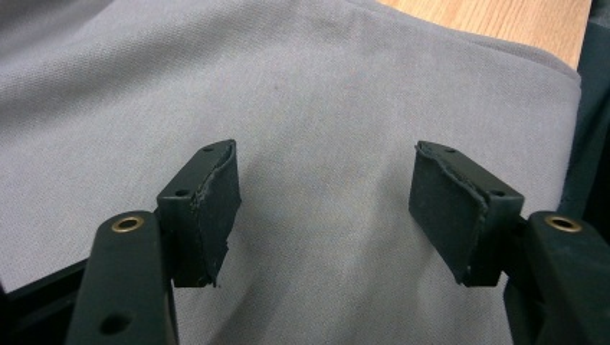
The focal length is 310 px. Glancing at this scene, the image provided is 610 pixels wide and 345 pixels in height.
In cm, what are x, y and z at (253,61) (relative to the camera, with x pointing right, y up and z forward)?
(-2.2, 4.9, 13.6)

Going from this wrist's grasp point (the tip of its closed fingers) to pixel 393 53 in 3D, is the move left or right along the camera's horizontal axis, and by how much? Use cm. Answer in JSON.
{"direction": "right", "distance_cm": 3.4}

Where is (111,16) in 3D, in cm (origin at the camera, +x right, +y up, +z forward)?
(-8.8, 7.1, 14.1)

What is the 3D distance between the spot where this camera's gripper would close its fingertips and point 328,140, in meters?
0.017

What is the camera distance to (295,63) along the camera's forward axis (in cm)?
13.6

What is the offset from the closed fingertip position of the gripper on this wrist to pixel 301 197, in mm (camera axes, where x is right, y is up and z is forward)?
(-6, -14, 7)

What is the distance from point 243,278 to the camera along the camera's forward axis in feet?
0.337

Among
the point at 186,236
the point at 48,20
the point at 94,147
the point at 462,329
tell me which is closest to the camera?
the point at 186,236

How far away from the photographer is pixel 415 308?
10.3cm

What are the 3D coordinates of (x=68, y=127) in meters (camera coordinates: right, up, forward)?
(-0.094, 0.018, 0.123)

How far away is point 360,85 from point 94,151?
0.357ft

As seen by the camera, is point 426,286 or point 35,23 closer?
point 426,286

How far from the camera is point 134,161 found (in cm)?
11.8

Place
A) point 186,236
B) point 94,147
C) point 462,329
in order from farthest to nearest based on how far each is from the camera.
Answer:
point 94,147 → point 462,329 → point 186,236

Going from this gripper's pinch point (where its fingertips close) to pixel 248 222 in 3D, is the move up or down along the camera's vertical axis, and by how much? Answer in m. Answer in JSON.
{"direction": "down", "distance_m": 0.022}

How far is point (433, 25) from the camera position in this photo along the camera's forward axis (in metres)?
0.145

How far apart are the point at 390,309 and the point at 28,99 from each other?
6.14 inches

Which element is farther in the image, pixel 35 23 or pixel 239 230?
pixel 35 23

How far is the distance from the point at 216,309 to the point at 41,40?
0.140m

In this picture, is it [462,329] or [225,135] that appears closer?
[462,329]

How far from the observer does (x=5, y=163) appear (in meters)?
0.115

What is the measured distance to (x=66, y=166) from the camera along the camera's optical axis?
0.116m

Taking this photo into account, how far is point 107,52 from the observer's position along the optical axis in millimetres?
128

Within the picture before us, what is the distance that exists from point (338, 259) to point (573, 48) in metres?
0.149

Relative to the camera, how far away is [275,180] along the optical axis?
0.116 metres

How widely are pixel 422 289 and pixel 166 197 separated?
8.4 cm
